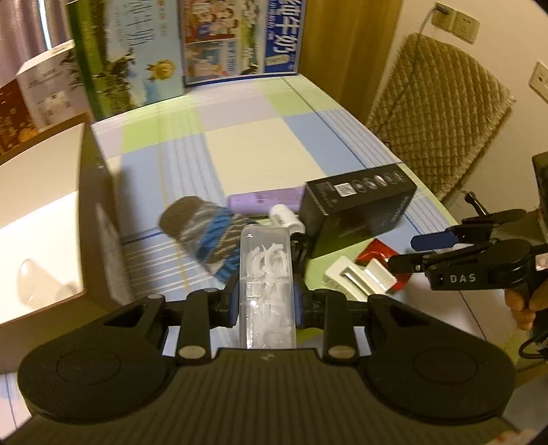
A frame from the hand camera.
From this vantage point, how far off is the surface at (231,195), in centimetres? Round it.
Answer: 30
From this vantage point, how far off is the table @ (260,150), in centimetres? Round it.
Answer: 39
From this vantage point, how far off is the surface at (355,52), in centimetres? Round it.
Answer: 70
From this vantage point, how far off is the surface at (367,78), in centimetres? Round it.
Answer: 82
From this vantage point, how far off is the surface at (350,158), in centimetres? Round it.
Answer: 39
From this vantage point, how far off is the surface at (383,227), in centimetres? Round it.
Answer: 29
